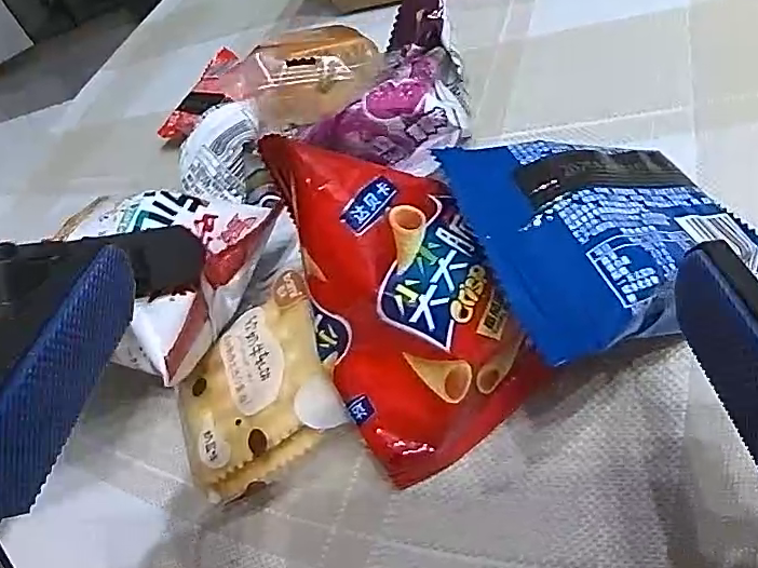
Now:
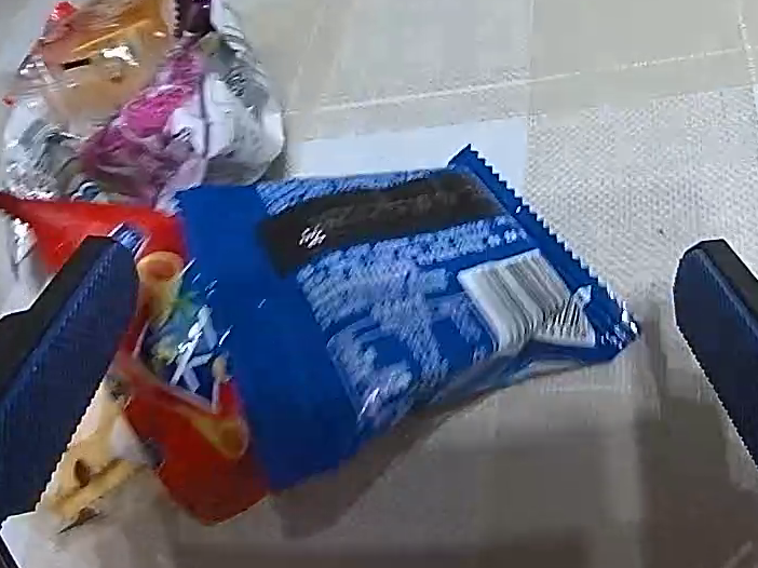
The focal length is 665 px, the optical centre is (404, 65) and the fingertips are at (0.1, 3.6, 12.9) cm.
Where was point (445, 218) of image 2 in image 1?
[657, 181]
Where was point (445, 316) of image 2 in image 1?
[674, 242]
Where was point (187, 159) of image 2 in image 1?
[433, 134]
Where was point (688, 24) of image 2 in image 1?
out of view
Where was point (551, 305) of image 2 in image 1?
[743, 249]
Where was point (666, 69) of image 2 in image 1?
out of view
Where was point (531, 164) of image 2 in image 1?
[702, 166]
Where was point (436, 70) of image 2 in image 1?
[608, 103]
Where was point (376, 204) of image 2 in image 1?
[606, 164]
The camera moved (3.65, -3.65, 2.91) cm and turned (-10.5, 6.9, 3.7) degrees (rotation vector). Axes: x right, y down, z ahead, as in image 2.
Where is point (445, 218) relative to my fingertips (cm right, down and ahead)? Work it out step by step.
In image 1: (657, 181)
Lens distortion: large, but it has little effect on this depth
With the camera's turn undone = (657, 181) rotated by (10.5, -6.9, -3.7) degrees = (569, 43)
Disparity in y = 43 − 218 = -175 px
Pixels from centre = 43 − 65 = -22 px
Depth = (focal length × move down − pixels from centre × move ahead) / disparity = (665 × (-3.65) − (-22) × 2.91) / (-175) = (-2427.25 − (-64.02)) / (-175) = -2363.23 / (-175) = 13.5 cm
Right of the camera = (x − centre x) × depth / focal length = (445 − 404) × 13.5 / 665 = 0.8 cm
Down from the camera = (y − centre y) × depth / focal length = (218 − 65) × 13.5 / 665 = 3.1 cm
Offset = (right, down, depth) − fingertips = (0.8, 3.1, 13.5) − (0.1, 3.6, 12.9) = (0.7, -0.5, 0.6) cm
Would closing now pinch that exact spot? maybe
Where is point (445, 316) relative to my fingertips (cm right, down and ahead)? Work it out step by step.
In image 1: (674, 242)
Lens distortion: large, but it has little effect on this depth
With the camera's turn undone = (674, 242) rotated by (10.5, -6.9, -3.7) degrees = (585, 98)
Disparity in y = 98 − 316 = -218 px
Pixels from centre = 98 − 65 = 33 px
Depth = (focal length × move down − pixels from centre × move ahead) / disparity = (665 × (-3.65) − 33 × 2.91) / (-218) = (-2427.25 − 96.03) / (-218) = -2523.28 / (-218) = 11.6 cm
Right of the camera ≈ 0.8 cm
Down from the camera ≈ 4.6 cm
Offset = (right, down, depth) − fingertips = (0.8, 4.6, 11.6) − (0.1, 3.6, 12.9) = (0.7, 1.0, -1.3) cm
Would closing now pinch that exact spot? yes
